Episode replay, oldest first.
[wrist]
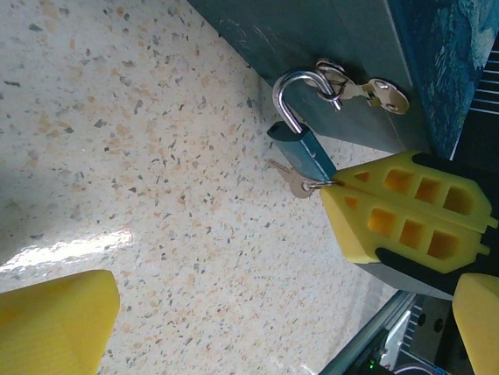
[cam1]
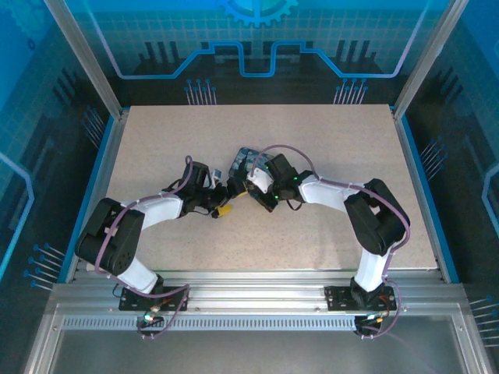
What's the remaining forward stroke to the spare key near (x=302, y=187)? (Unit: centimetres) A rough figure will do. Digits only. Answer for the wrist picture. 7
